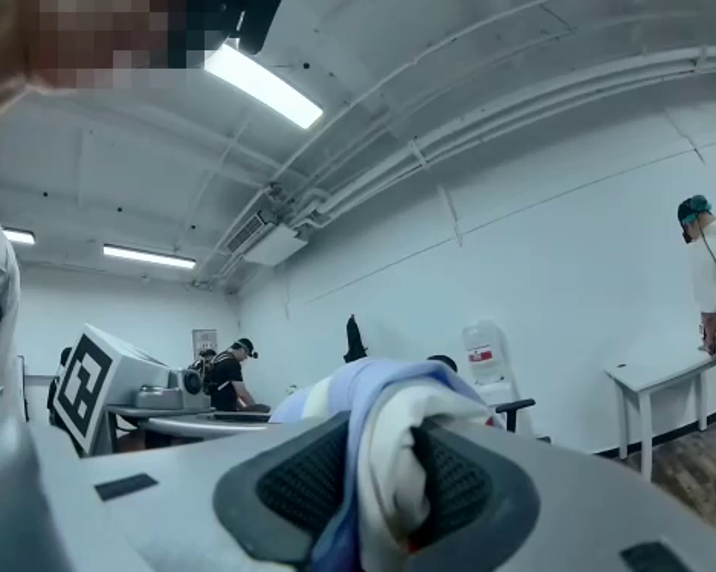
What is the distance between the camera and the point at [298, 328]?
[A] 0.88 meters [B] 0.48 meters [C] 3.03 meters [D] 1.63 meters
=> [C]
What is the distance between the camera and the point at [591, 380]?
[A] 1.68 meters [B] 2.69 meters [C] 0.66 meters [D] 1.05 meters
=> [D]
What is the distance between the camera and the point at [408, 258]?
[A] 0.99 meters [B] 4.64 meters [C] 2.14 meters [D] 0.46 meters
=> [C]
